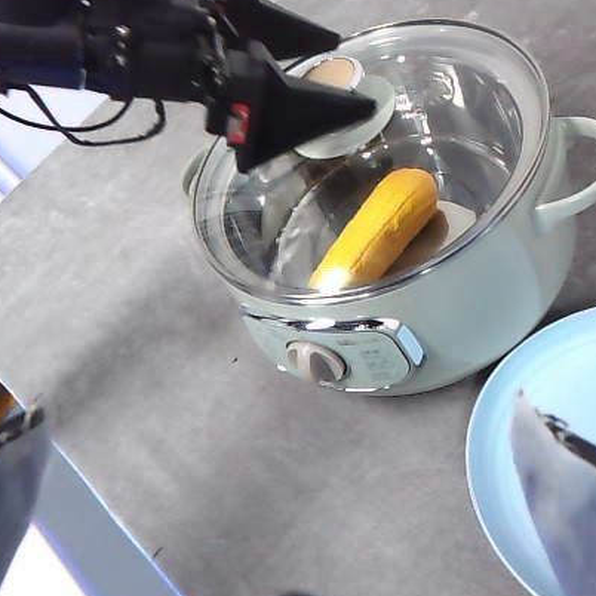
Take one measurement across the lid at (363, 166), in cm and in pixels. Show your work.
True size ≈ 23.6 cm
Edge pixels: (204, 243), (543, 79)
Size in pixels = √((543 − 204)² + (243 − 79)²) = 377 px
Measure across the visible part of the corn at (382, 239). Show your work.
True size ≈ 4.3 cm
Edge pixels: (353, 217), (400, 254)
Size in pixels = √((400 − 353)² + (254 − 217)²) = 60 px
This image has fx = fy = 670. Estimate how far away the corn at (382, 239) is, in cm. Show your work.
Depth = focal length × true size / size in pixels = 670 × 4.3 / 60 = 48.0 cm
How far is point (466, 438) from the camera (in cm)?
44.2
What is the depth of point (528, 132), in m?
0.387
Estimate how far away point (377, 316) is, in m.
0.382
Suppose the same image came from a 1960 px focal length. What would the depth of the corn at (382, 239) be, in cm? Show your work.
Depth = focal length × true size / size in pixels = 1960 × 4.3 / 60 = 140.5 cm
